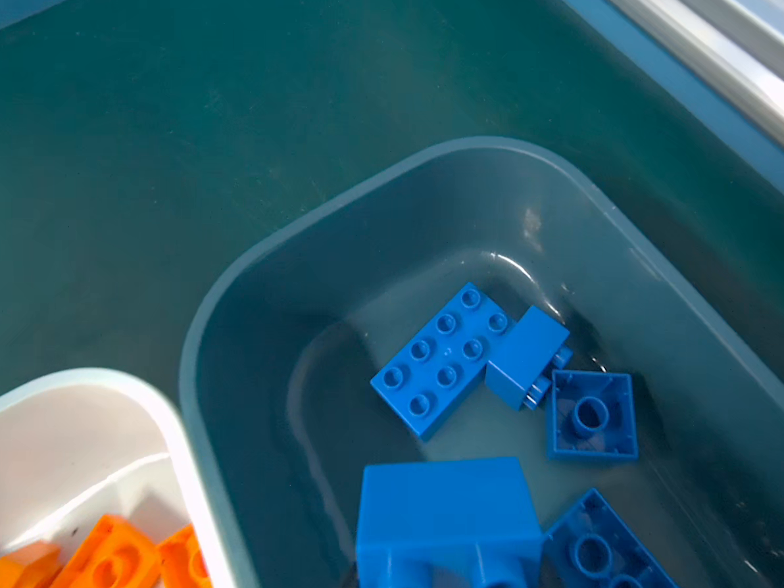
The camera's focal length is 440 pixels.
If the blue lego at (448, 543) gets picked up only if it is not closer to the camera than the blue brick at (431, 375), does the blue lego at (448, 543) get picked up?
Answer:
no
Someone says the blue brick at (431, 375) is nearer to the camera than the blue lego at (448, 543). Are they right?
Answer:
no
